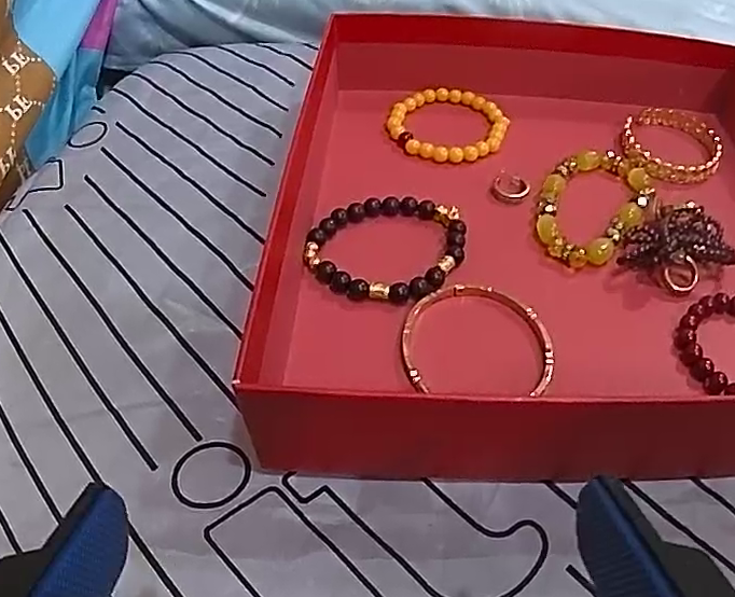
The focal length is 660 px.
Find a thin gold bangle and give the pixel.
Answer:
(479, 341)

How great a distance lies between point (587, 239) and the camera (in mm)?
279

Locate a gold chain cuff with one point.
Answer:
(673, 147)

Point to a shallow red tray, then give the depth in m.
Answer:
[576,432], 0.178 m

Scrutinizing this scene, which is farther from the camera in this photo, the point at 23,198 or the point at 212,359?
the point at 23,198

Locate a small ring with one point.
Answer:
(508, 186)

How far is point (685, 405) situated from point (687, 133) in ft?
0.75

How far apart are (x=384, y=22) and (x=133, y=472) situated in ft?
0.84

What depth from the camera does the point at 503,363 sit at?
0.773 feet

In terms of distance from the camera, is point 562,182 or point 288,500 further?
point 562,182

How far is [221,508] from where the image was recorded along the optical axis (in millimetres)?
201

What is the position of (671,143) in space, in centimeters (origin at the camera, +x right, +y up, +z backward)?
(16.6, 8.4, -32.8)

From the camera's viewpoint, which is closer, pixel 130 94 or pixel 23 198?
pixel 23 198

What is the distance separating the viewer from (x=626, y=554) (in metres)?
0.09

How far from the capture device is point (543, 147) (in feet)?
1.06

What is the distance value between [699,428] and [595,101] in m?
0.24

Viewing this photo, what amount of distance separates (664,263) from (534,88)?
5.63 inches

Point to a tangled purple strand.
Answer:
(678, 246)

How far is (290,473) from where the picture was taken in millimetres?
210

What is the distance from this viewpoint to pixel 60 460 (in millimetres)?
211

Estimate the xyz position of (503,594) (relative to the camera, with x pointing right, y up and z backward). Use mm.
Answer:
(41, -87, -180)

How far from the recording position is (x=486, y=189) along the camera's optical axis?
0.996 feet
